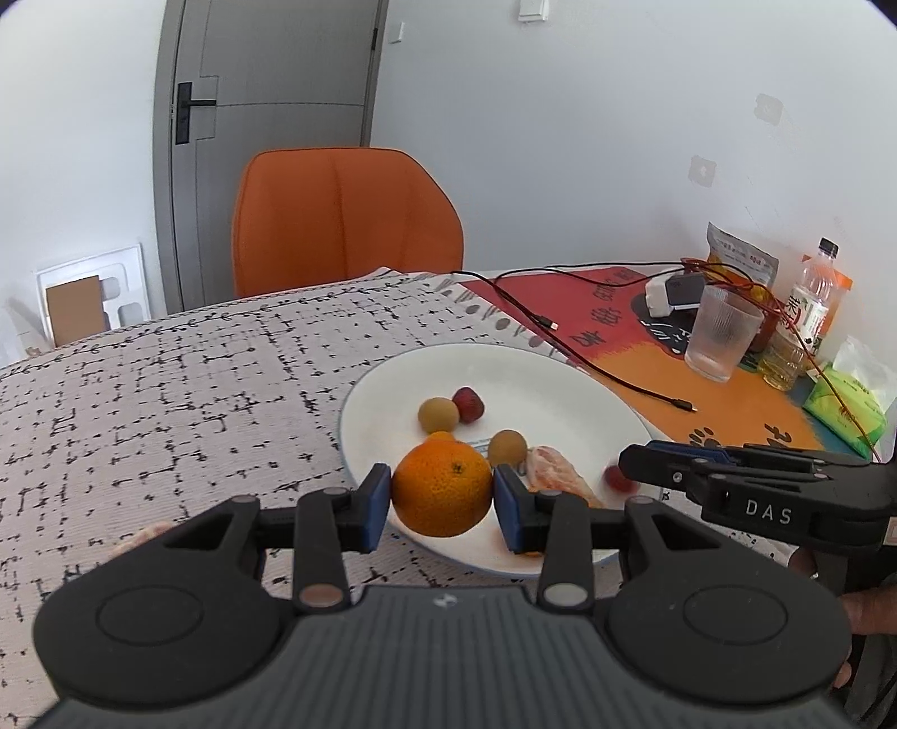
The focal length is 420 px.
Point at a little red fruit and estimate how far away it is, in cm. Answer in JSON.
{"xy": [471, 408], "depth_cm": 29.2}
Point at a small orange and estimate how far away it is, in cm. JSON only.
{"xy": [443, 481], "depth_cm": 13.5}
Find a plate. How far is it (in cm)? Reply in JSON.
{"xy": [531, 393], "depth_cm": 32.4}
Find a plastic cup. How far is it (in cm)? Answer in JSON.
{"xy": [727, 322], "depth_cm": 40.0}
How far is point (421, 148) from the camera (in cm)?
129.5
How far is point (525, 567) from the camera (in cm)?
18.1
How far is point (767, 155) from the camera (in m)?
0.50
